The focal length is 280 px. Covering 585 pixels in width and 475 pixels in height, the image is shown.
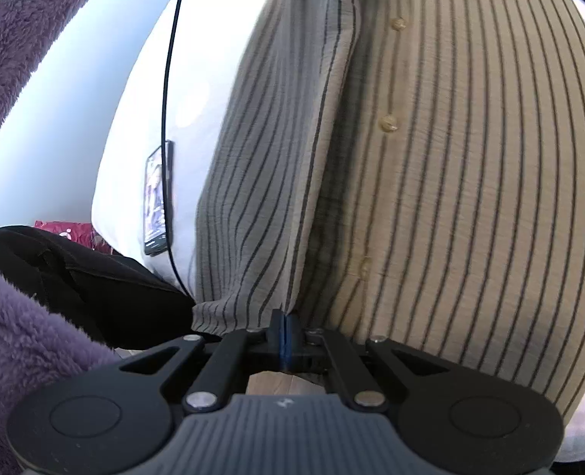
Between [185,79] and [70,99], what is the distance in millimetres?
1268

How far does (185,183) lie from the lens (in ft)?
1.21

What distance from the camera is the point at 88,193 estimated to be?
4.338 feet

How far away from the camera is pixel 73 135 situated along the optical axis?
1149mm

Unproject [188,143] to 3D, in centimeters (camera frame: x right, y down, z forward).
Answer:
(-15.1, -13.9, 38.5)

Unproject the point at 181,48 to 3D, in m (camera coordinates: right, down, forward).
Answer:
(-0.248, -0.429, 0.505)

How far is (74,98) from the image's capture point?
107.9 centimetres

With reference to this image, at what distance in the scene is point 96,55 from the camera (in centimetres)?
107.2

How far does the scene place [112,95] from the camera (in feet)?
4.10

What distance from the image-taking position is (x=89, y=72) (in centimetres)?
109.0

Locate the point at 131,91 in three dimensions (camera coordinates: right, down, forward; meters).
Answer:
(-0.497, -0.459, 0.704)

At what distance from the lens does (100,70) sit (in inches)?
44.62

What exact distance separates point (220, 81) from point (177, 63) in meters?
0.24

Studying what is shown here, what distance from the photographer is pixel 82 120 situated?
1161 mm

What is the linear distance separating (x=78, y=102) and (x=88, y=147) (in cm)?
27.8
